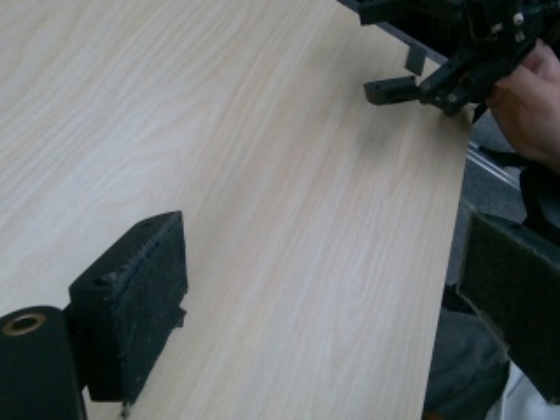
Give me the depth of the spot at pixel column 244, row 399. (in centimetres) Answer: 22.5 cm.
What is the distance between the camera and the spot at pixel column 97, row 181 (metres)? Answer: 0.253 m.
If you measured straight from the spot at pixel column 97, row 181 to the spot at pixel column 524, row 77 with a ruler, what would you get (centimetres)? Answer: 32.9 cm.
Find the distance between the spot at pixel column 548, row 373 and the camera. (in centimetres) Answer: 6.9 cm.
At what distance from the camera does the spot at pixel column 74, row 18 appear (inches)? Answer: 11.9 in.
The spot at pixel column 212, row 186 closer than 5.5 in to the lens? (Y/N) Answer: N.
